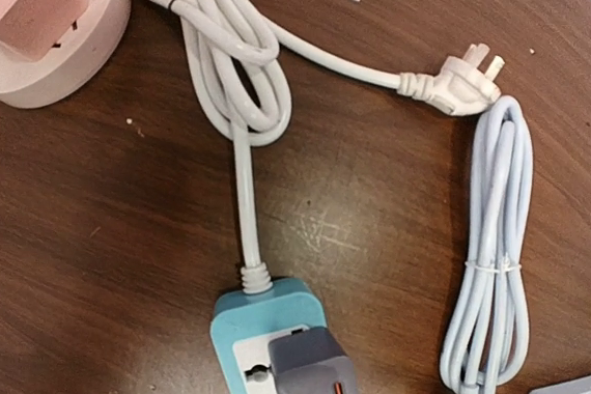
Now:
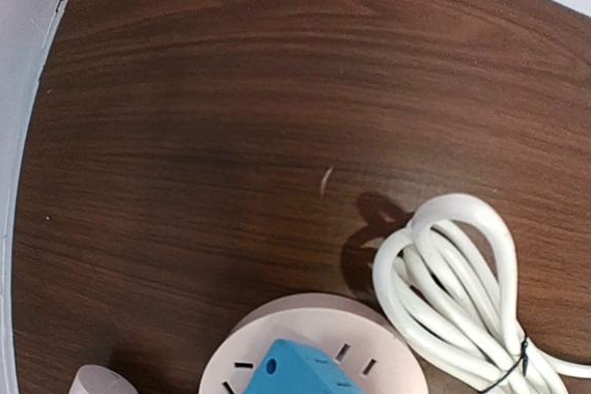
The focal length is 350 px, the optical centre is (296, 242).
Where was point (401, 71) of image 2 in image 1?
out of view
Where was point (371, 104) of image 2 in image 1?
out of view
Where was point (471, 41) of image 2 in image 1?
out of view
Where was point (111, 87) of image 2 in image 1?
out of view
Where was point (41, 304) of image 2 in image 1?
out of view
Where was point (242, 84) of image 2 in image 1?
out of view
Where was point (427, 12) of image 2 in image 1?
out of view
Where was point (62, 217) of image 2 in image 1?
out of view
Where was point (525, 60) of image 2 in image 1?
out of view
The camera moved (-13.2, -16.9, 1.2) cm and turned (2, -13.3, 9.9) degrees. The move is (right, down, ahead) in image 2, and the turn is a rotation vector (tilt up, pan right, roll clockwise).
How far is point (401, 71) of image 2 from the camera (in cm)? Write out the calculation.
Match in image 1: out of view, so can't triangulate
Depth ≈ 15.5 cm
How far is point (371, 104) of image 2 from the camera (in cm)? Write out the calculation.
Match in image 1: out of view, so can't triangulate
Depth ≈ 15.7 cm
